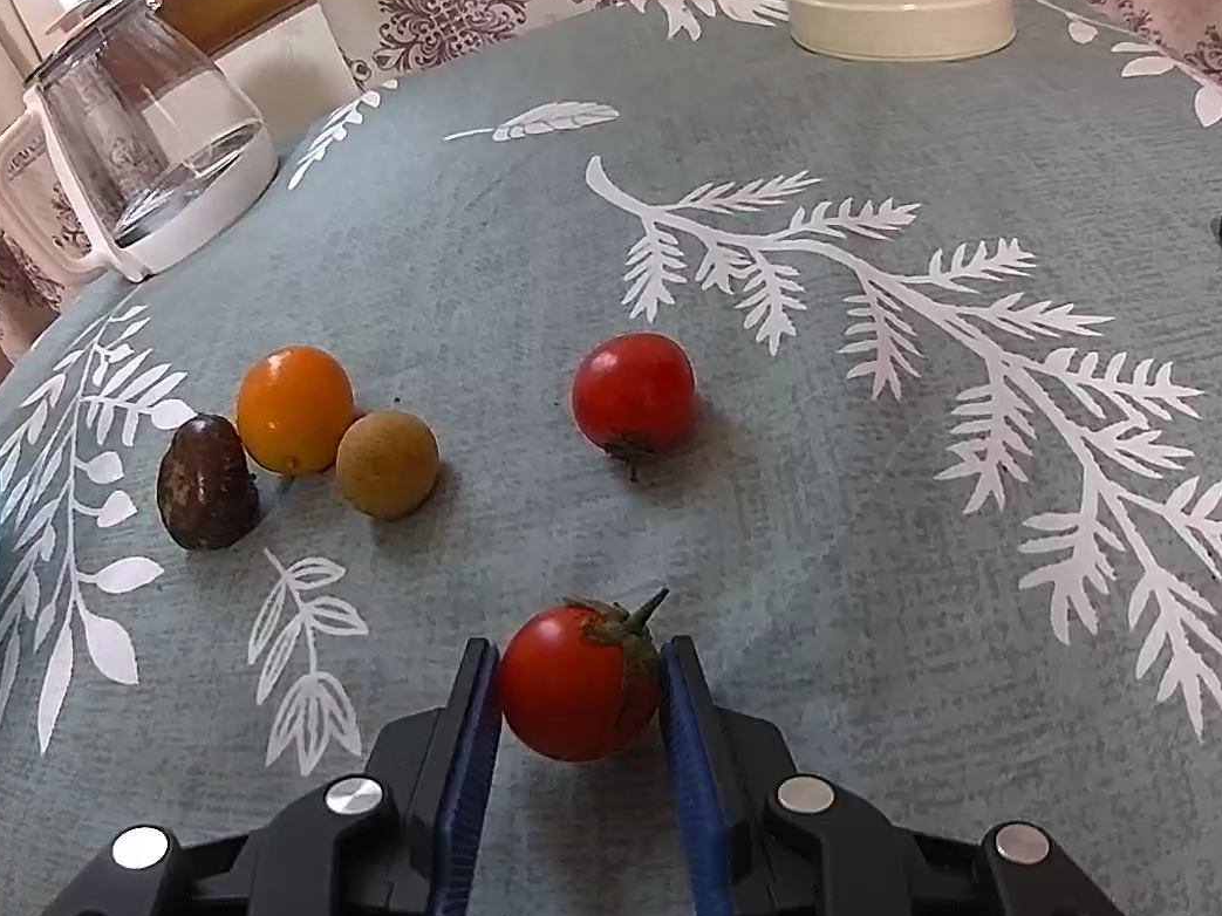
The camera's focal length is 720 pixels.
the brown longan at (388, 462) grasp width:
2.8 cm
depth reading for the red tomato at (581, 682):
10.7 cm
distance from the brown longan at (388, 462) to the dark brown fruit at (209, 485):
6.2 cm
